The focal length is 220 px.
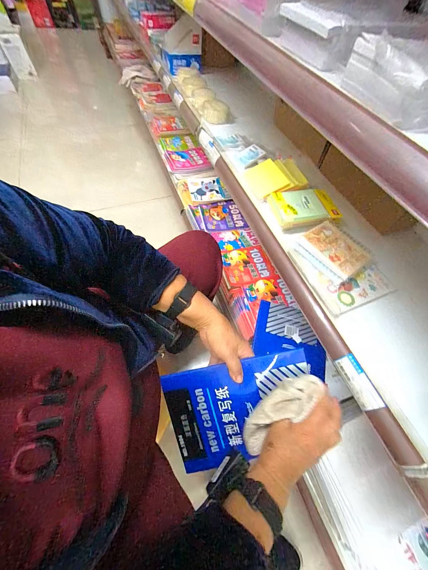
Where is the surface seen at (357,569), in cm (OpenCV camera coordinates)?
(28.2, 55.9, 44.1)

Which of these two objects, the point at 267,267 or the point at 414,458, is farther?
the point at 267,267

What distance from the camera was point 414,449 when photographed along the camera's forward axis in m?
0.303

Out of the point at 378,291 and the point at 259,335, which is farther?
the point at 259,335

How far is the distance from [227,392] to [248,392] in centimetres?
3.6

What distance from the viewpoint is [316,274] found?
433 millimetres

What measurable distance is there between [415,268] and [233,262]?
49.3 cm

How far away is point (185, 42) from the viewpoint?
85.5 centimetres

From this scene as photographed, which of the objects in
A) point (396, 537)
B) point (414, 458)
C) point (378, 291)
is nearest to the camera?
point (414, 458)

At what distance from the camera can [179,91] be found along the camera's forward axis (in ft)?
2.704

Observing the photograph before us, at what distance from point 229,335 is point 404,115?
0.339m

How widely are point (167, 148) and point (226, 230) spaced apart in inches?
27.22

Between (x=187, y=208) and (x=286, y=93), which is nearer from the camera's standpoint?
(x=286, y=93)

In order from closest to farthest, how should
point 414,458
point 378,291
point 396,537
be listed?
point 414,458, point 378,291, point 396,537

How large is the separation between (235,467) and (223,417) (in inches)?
3.13

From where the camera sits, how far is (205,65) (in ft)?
2.924

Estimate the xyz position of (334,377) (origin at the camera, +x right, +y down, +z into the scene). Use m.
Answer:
(0.302, 0.232, 0.563)

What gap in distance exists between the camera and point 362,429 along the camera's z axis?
488mm

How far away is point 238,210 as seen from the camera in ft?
2.877

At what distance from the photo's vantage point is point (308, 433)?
31.9 cm

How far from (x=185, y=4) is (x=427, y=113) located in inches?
26.59

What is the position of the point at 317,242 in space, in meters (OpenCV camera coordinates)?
(0.198, -0.081, 0.432)

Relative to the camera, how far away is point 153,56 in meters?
1.026
